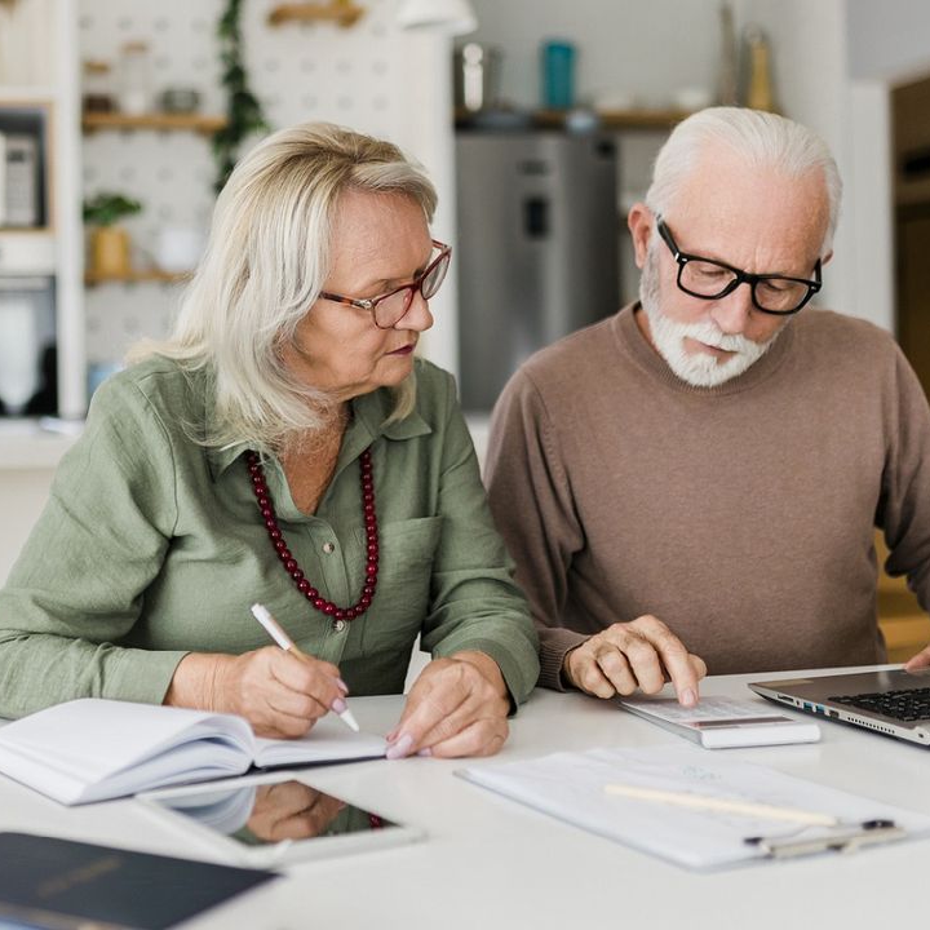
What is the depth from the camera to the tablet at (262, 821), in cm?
101.8
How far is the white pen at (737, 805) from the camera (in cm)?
103.6
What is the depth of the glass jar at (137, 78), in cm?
537.5
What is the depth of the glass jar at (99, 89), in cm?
540.2
